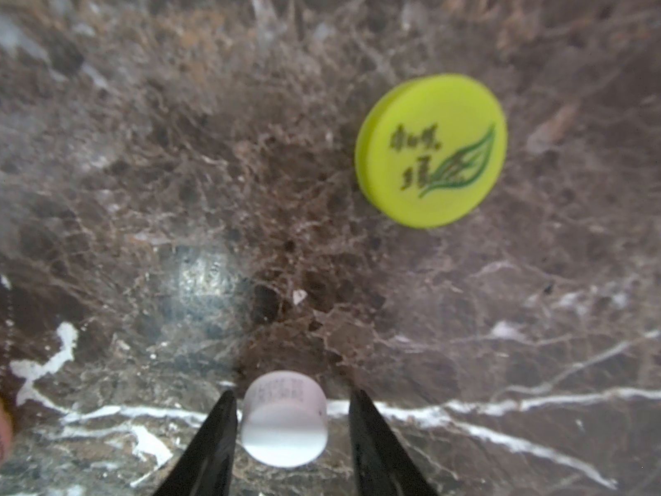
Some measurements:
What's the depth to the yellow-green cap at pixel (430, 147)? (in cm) Roughly 5.9 centimetres.
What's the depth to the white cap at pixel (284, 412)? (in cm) Roughly 8.7 centimetres.
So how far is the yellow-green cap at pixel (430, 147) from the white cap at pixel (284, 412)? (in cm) Estimated: 8.0 centimetres.
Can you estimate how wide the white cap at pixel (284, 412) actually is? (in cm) Around 2.7 centimetres, I'd say.
